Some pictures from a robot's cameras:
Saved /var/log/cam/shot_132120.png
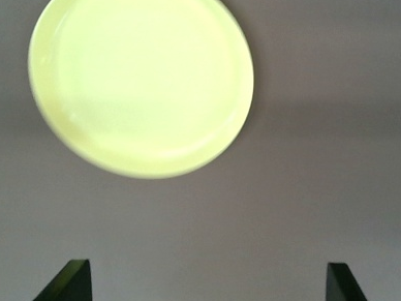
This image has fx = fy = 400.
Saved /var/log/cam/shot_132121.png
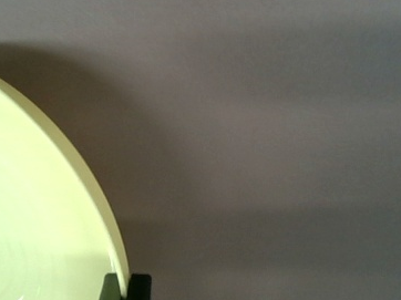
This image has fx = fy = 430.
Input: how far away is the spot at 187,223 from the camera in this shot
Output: Approx. 0.211 m.
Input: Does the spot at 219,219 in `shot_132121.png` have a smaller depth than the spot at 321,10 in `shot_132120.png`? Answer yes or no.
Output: Yes.
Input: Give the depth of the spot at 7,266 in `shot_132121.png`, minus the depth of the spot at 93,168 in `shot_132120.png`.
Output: -0.218 m.
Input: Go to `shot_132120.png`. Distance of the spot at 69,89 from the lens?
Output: Approx. 0.359 m.
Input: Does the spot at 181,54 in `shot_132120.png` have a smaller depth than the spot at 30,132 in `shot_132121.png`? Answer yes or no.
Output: No.
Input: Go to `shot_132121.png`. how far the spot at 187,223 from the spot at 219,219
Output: Approx. 0.015 m.
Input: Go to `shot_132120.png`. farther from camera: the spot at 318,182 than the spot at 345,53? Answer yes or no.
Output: Yes.
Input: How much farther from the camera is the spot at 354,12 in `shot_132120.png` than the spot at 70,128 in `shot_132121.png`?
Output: 0.113 m.
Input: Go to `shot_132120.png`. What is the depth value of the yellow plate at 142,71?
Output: Approx. 0.347 m.
